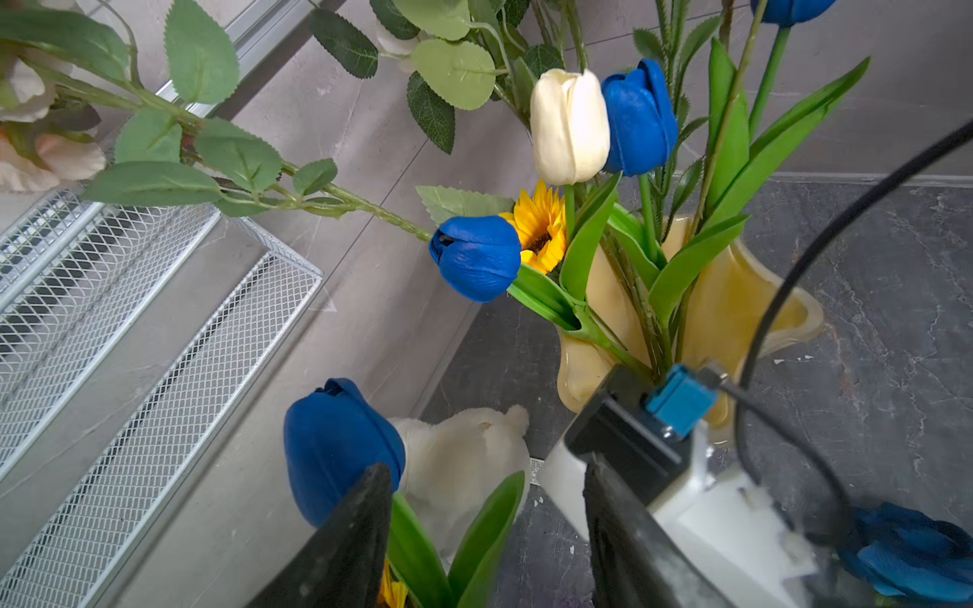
Query: For this frame, decide whether the end effector is aligned with the blue tulip at (x=343, y=447) to within 20 mm. (yes/no)
Result: No
Query: Lateral shift needed to align the end effector with the yellow vase at (x=738, y=305)? No need to be exact.
Result: My estimate is 144 mm right.
Query: Could you estimate how far the yellow vase at (x=738, y=305) is from the camera? No need to be exact.
Result: It's about 194 mm away.
